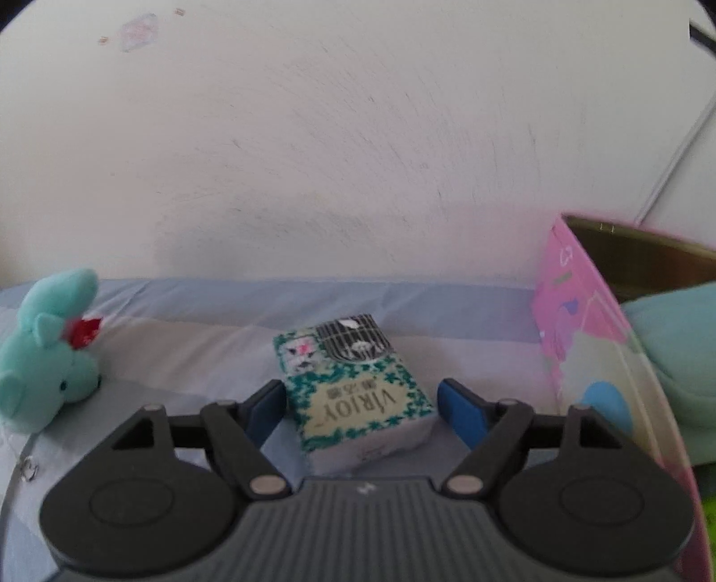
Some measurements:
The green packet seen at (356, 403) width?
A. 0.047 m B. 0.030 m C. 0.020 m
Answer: A. 0.047 m
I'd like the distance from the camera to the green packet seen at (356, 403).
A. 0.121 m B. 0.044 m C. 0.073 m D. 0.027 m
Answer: A. 0.121 m
